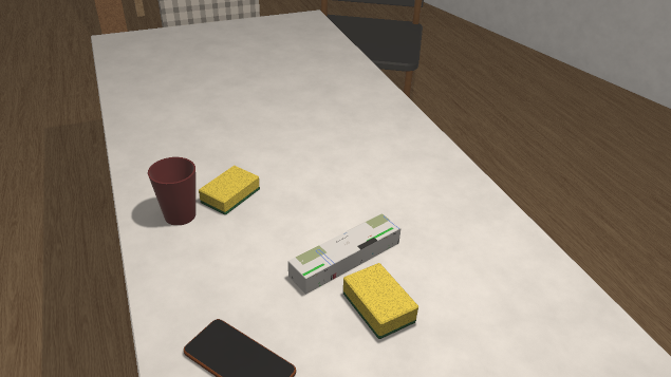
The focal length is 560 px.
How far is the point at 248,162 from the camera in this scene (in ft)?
3.630

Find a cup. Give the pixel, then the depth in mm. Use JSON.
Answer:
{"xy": [176, 193], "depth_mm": 900}

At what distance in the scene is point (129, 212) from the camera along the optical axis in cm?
97.2

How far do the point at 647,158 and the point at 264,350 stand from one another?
2216 millimetres

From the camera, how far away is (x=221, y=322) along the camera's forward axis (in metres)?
0.777

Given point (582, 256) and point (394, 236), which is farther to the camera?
point (582, 256)

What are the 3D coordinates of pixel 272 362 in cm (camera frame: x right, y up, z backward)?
(-8.3, -22.8, -72.8)

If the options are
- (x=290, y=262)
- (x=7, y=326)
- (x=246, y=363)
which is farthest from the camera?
(x=7, y=326)

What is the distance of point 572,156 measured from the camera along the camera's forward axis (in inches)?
94.72

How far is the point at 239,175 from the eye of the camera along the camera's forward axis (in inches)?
40.05

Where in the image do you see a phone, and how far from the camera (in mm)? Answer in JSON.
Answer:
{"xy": [240, 362], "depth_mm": 726}

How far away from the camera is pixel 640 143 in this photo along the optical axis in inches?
98.87

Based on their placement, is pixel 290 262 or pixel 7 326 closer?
pixel 290 262

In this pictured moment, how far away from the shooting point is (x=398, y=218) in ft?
3.228

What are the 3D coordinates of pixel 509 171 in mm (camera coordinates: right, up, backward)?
(710, 68, -2304)

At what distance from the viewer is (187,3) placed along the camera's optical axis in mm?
2188

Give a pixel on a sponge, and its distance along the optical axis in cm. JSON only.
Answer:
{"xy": [229, 189], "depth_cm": 98.4}

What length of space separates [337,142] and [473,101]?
176.1 cm

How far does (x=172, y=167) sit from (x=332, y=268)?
329 millimetres

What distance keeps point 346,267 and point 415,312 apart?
0.451ft
